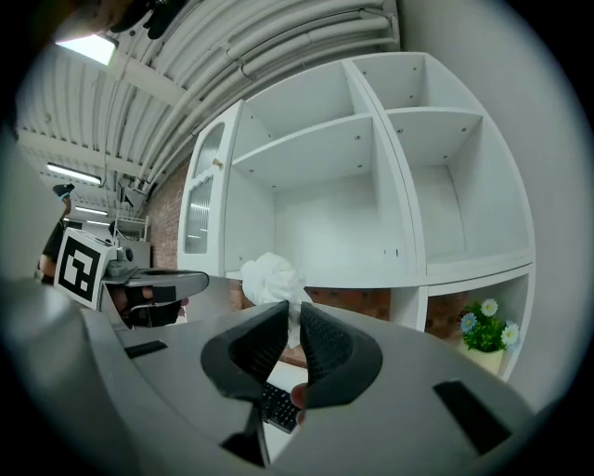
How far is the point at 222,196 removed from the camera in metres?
0.34

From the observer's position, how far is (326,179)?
48.6 cm

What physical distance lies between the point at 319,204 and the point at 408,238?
34.6cm

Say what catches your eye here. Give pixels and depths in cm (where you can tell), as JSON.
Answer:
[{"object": "pack", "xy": [272, 276], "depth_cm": 11.9}, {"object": "plant", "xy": [483, 324]}, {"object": "keyboard", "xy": [279, 405]}]

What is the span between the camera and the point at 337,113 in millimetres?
475

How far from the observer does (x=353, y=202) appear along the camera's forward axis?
44.8cm

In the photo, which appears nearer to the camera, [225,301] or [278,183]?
[278,183]

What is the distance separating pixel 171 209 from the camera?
134.4 centimetres

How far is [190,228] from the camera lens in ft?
1.41

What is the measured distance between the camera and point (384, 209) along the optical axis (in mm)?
306

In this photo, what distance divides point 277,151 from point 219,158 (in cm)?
20.0

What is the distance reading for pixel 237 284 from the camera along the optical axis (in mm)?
727

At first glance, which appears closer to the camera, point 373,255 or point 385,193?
point 385,193

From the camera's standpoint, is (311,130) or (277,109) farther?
(277,109)

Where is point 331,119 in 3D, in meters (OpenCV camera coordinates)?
(0.152, -0.512, 0.504)

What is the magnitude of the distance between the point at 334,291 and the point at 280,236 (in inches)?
11.74

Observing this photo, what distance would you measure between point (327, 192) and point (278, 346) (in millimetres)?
479

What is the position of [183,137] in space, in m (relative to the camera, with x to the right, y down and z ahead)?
(-1.204, -1.046, 1.056)
